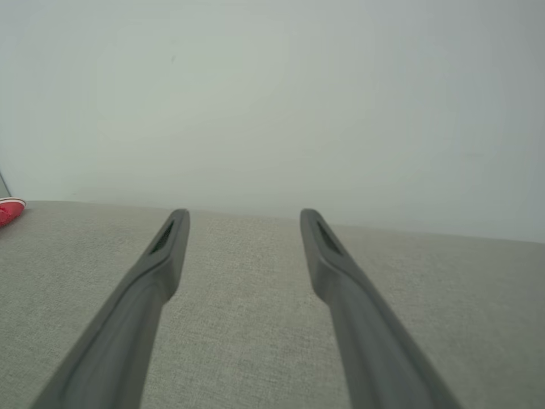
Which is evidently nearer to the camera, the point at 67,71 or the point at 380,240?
the point at 380,240

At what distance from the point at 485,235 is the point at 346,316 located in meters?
0.627

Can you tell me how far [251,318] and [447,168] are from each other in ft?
1.519

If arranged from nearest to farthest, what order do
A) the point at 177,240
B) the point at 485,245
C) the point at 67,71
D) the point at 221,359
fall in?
the point at 177,240
the point at 221,359
the point at 485,245
the point at 67,71

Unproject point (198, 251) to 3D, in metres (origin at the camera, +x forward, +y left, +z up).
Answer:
(0.345, 0.095, -0.060)

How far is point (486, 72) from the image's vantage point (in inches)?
18.05

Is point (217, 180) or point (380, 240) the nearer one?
point (380, 240)

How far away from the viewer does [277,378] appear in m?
0.205

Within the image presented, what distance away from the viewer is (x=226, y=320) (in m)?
0.248

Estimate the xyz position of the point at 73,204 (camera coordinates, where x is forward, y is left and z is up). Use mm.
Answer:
(516, 403, -1)

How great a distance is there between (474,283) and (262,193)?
15.55 inches

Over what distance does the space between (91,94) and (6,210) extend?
311mm

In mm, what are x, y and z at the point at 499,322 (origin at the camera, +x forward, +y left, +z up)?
(259, -200, -105)

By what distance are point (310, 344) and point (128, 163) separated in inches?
23.52

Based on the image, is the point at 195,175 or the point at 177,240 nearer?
the point at 177,240

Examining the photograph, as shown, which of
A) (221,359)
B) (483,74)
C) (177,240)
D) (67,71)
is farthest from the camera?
(67,71)

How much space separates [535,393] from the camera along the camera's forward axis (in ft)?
0.661

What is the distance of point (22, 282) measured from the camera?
0.283m

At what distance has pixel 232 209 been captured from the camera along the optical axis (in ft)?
2.092

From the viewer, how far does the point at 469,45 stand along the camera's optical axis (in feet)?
1.467

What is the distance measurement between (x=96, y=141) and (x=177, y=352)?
607 millimetres

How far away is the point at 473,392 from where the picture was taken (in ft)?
0.665

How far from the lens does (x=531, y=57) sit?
0.440 m
